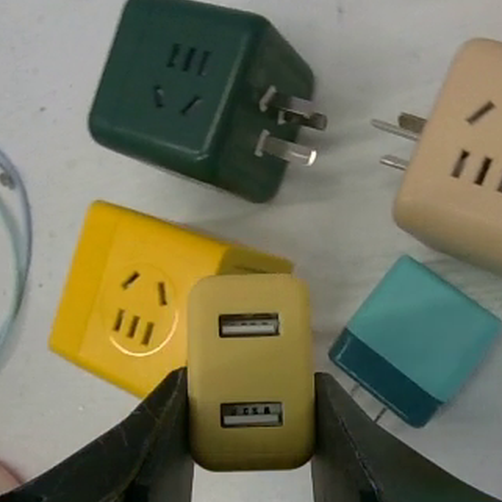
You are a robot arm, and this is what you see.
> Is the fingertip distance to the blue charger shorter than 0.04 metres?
Nope.
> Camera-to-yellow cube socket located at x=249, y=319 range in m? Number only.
0.124
